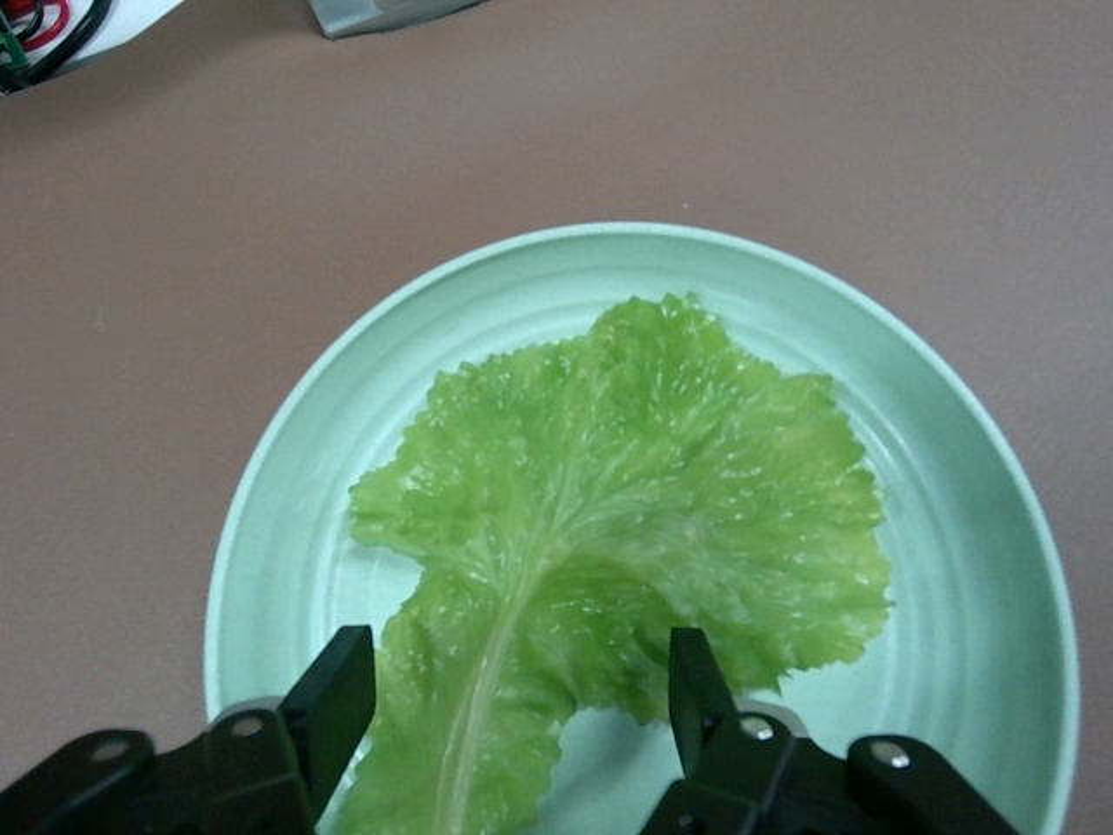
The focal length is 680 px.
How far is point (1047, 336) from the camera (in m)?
0.205
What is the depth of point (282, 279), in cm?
22.0
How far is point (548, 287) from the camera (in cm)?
19.6
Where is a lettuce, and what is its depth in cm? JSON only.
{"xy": [604, 487], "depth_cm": 16.6}
